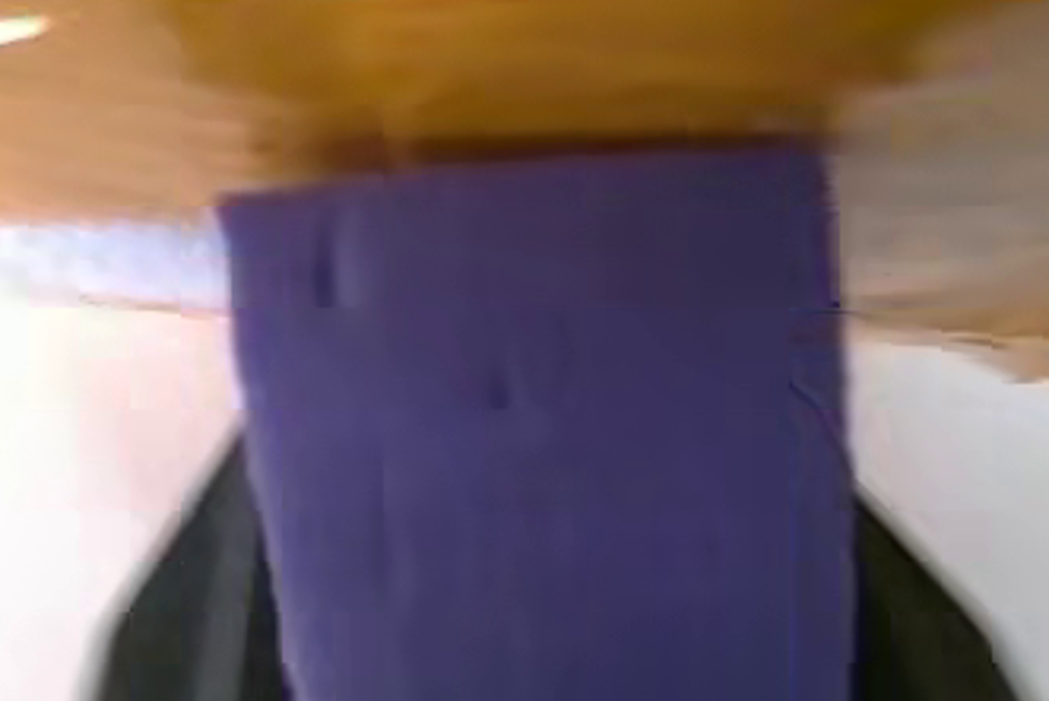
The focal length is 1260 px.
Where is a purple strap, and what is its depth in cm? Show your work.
Pixel: (549, 461)
Edges: (283, 611), (851, 566)
Span in pixels = sqrt((851 - 283)**2 + (611 - 566)**2) = 570 px
Physical span ~ 2.6 cm
Depth = focal length * physical span / span in pixels = 1260 * 2.6 / 570 = 5.7 cm
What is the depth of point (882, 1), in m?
0.052
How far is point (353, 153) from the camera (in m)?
0.063
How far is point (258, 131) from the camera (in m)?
0.064
